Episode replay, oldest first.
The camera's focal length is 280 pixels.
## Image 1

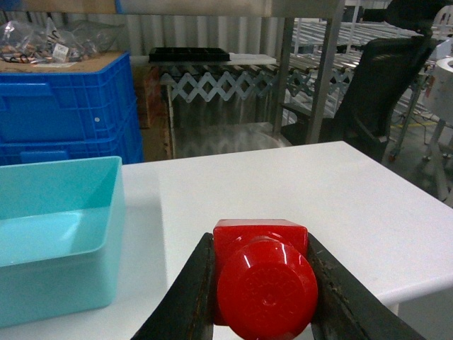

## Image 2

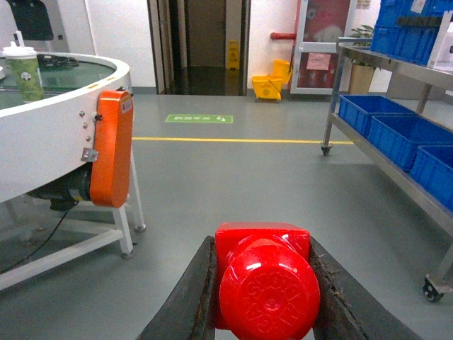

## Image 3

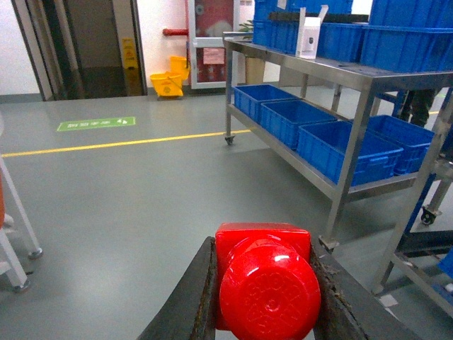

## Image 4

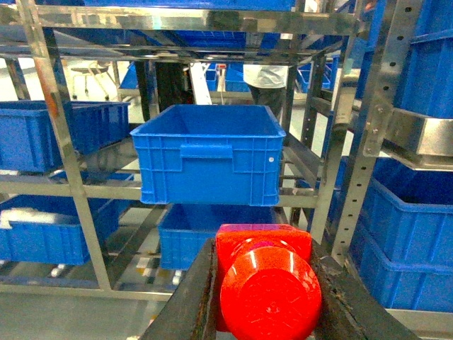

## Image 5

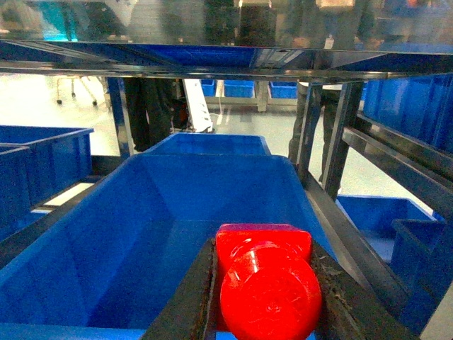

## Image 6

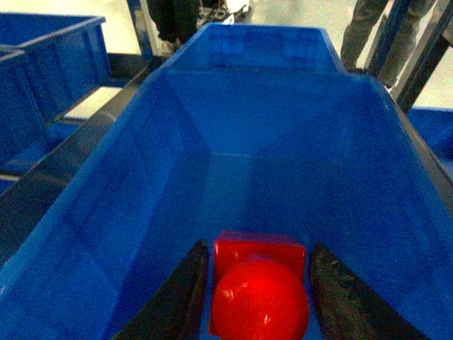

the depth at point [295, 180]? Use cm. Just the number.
48.4

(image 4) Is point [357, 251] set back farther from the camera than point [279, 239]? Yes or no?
Yes

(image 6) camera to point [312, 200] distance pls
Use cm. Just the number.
45.3

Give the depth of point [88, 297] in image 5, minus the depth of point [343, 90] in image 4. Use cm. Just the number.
-22.2

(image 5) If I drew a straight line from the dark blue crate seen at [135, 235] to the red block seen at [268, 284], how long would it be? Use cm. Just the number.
56.1

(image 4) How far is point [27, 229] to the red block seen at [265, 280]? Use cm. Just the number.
122.1

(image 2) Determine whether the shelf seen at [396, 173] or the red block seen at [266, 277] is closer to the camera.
red block

